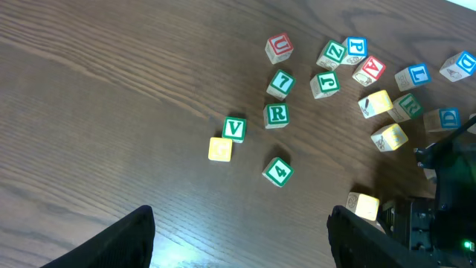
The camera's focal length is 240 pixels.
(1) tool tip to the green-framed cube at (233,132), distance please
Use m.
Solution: 0.243 meters.
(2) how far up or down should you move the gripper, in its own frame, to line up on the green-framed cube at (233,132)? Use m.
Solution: Down by 0.074 meters.
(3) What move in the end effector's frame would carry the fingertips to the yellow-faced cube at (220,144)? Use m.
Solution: Left by 0.026 meters / down by 0.086 meters / forward by 0.221 meters.
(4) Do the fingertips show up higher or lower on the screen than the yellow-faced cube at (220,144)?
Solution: Lower.
